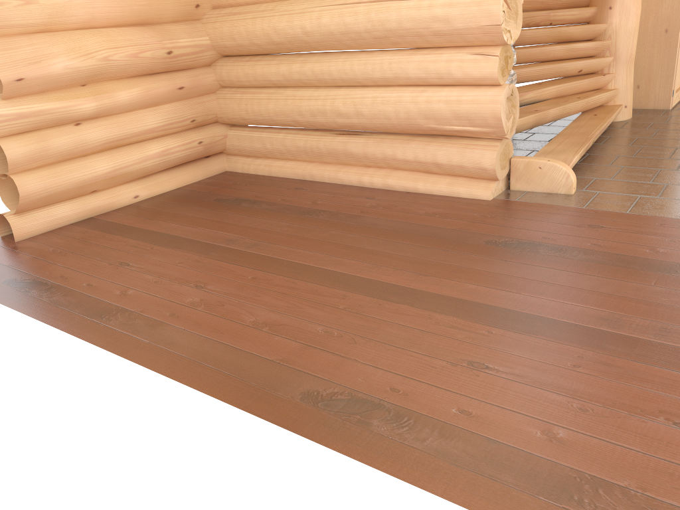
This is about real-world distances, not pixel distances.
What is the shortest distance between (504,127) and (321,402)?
290 centimetres

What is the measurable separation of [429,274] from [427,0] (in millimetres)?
2240

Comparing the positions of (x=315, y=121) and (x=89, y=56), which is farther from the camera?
(x=315, y=121)

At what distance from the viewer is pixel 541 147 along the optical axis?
6.22 meters

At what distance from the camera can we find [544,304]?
309 centimetres

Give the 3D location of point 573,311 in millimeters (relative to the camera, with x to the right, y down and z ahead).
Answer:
(1186, 289, 2993)

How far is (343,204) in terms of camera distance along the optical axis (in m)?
4.99

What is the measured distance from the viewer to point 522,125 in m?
5.41

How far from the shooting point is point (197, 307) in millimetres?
3409

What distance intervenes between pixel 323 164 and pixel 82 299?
279 centimetres

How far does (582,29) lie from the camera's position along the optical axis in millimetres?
6758

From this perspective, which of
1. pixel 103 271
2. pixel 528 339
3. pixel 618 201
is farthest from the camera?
pixel 618 201

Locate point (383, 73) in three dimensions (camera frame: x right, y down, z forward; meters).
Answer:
(0.37, -1.53, 4.95)

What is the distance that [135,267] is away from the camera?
13.3ft

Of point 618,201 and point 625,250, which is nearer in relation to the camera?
point 625,250

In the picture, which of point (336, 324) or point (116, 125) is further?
point (116, 125)

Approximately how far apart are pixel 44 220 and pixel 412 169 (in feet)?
10.4

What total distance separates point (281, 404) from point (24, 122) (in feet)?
11.8

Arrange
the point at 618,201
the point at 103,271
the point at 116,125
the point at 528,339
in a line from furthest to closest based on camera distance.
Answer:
1. the point at 116,125
2. the point at 618,201
3. the point at 103,271
4. the point at 528,339

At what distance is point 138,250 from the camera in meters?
4.39

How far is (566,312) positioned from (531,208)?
1643 millimetres

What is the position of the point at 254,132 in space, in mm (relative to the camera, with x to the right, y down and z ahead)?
(-897, -1288, 6191)

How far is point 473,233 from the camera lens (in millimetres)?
4112
